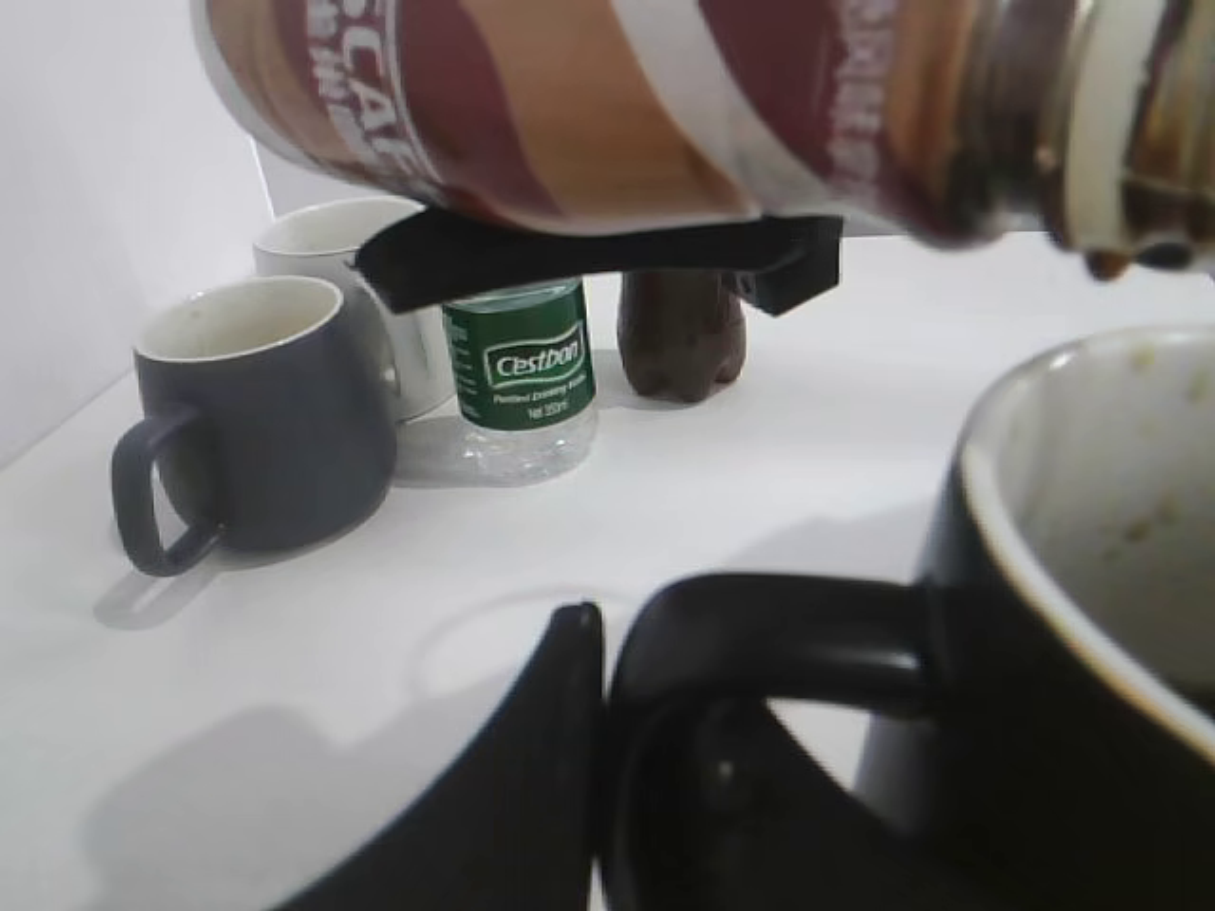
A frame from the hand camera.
Teleop here, how wide is the dark grey mug at pixel 268,435 so I can set the jaws? -> 0.100 meters
How far back from the lens is the dark grey mug at pixel 268,435? -> 0.337 meters
